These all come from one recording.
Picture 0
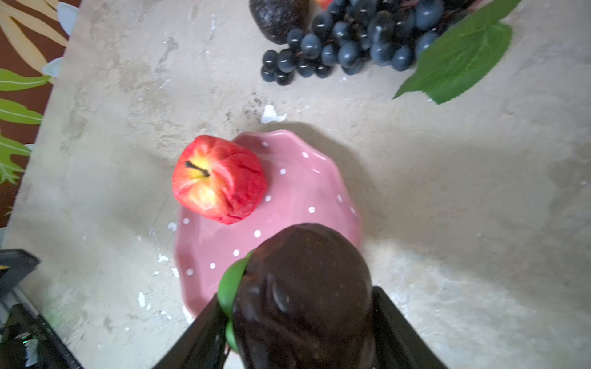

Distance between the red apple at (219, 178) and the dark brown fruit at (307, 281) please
I'd say 107 millimeters.
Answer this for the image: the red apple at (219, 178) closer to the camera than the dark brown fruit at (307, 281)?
no
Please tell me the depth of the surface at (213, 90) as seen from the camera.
272 millimeters, roughly.
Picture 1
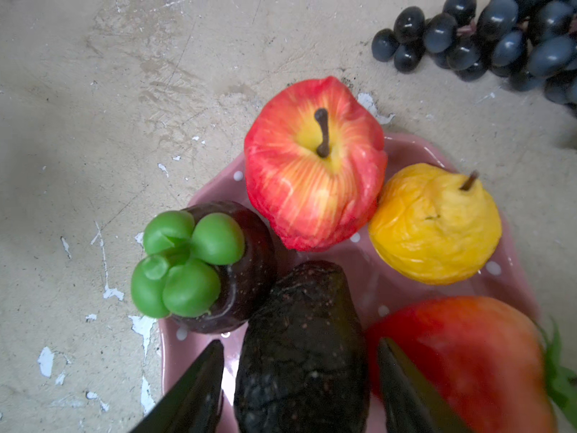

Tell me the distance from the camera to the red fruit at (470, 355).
Depth: 86 millimeters.
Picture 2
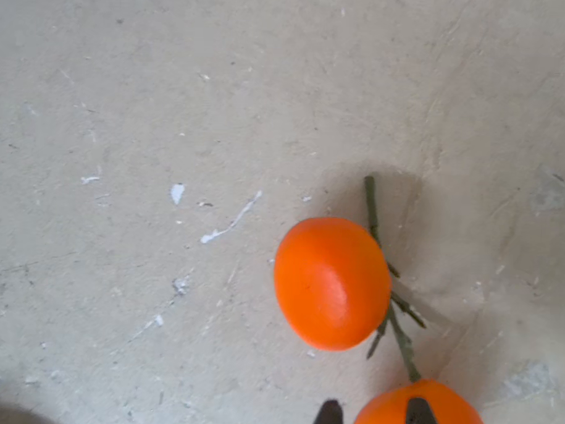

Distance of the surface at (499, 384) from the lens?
Somewhere near 152 millimeters.
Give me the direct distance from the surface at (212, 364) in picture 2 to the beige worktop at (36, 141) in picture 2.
approx 114 millimeters
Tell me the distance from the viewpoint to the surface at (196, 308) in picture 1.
92 millimeters.
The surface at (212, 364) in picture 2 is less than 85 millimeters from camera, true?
no
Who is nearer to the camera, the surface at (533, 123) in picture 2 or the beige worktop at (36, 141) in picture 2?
Closer: the surface at (533, 123) in picture 2
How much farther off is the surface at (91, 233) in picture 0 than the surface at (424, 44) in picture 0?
By about 178 millimeters.
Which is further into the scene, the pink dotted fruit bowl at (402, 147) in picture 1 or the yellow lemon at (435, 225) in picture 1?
It would be the pink dotted fruit bowl.
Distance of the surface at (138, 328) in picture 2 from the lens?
Around 184 millimeters.
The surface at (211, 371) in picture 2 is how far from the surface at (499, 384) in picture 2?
Looks like 113 millimeters.
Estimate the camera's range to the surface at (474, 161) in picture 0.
159 millimeters, roughly.
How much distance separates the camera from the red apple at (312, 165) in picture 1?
Somewhere near 88 millimeters.
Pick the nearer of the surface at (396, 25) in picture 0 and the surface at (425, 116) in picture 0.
It looks like the surface at (396, 25) in picture 0 is nearer.
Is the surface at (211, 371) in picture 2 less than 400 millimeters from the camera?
yes
